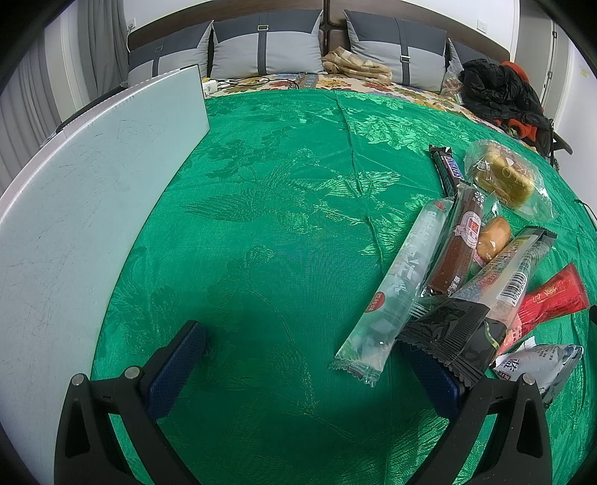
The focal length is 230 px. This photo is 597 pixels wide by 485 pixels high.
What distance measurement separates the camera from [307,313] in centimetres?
11.7

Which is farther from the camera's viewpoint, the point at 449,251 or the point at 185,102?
the point at 185,102

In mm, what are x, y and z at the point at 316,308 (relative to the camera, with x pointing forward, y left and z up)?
(119, -8, -27)

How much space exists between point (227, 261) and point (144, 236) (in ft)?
0.27

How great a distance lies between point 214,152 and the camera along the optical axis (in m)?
0.22

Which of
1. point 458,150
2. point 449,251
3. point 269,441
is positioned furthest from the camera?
point 458,150

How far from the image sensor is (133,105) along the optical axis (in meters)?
0.11

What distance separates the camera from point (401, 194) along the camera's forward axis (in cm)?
17.5

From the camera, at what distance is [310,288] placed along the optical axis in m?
0.13

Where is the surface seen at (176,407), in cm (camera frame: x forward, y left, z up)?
(8.5, 6.3, -7.5)

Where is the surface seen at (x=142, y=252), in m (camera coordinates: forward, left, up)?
(0.140, 0.117, 0.003)

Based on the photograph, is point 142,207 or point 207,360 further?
point 142,207

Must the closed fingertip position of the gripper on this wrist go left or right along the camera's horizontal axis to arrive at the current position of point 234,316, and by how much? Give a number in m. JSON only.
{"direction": "left", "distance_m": 0.035}

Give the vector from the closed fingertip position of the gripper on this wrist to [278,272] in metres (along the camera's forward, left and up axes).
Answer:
(0.001, 0.013, 0.026)

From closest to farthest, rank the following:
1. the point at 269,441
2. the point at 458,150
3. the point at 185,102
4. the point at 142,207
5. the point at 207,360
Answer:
1. the point at 269,441
2. the point at 207,360
3. the point at 142,207
4. the point at 185,102
5. the point at 458,150

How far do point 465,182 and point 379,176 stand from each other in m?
0.08

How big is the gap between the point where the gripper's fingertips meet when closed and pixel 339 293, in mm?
27

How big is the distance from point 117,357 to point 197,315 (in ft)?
0.21

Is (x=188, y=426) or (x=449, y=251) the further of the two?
(x=449, y=251)

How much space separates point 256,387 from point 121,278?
0.395ft

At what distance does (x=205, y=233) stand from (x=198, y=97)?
0.20 metres

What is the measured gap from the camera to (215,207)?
16.6 centimetres

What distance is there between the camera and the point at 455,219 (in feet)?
0.42

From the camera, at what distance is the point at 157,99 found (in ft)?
0.45

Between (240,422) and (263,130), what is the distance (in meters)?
0.29

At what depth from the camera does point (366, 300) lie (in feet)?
0.40

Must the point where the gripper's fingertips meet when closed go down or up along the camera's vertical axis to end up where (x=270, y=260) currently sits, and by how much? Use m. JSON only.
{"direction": "up", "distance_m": 0.033}
